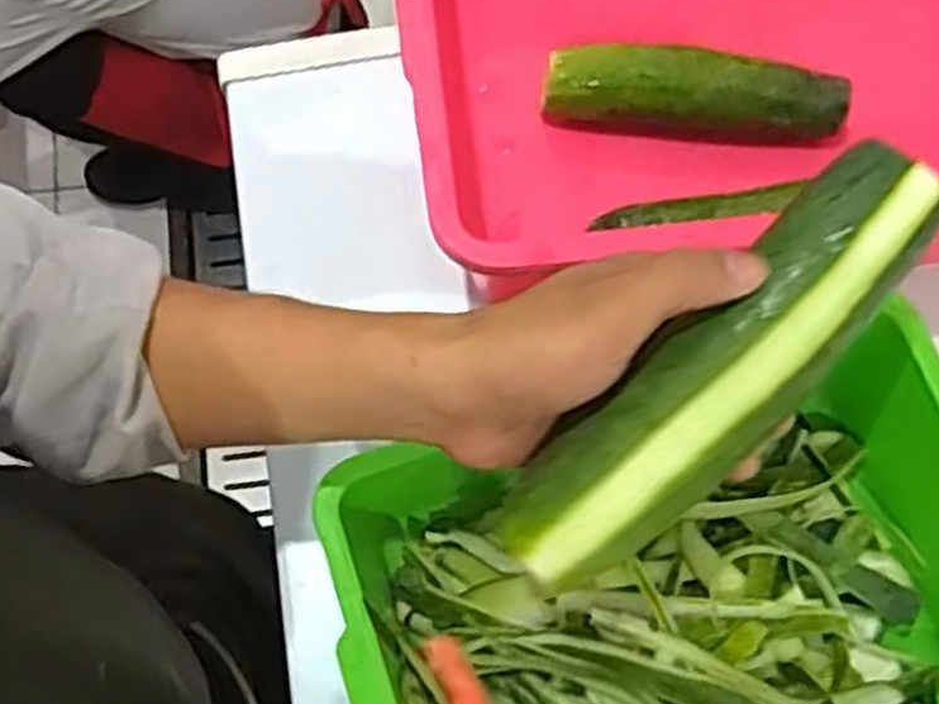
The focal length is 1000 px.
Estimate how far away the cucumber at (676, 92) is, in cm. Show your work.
Edge pixels: (545, 79), (849, 108)
True size ~ 17.8 cm
Apparent size = sqrt((849 - 545)**2 + (108 - 79)**2) = 305 px
Distance from the camera = focal length * true size / apparent size = 1000 * 17.8 / 305 = 58.4 cm
